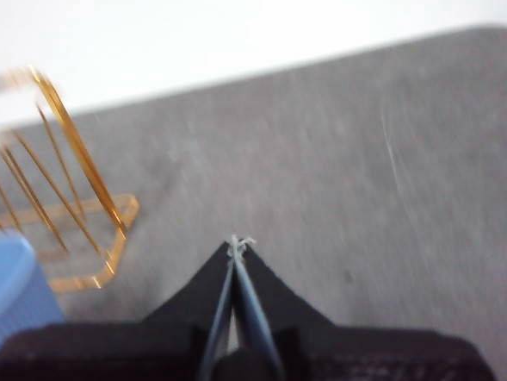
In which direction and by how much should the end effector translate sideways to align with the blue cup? Left: 12.5 cm
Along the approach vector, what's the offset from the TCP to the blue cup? About 5.8 cm
